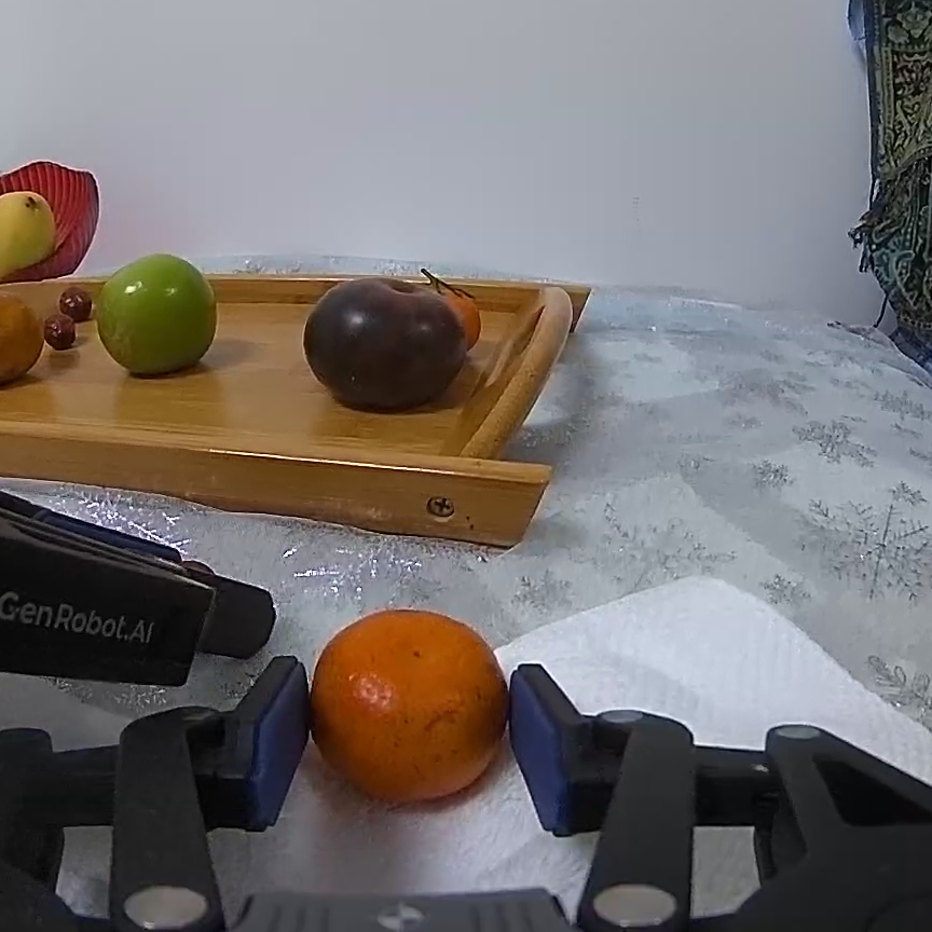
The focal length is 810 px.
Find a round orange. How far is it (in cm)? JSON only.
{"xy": [410, 698], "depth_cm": 13.3}
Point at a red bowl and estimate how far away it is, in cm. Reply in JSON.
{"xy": [68, 191], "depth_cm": 68.1}
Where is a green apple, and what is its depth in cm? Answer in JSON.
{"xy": [158, 303], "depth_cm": 35.0}
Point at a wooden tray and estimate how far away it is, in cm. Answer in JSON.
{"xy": [361, 479], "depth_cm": 23.9}
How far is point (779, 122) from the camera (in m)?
0.62
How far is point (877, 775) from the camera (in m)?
0.07
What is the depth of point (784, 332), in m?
0.48
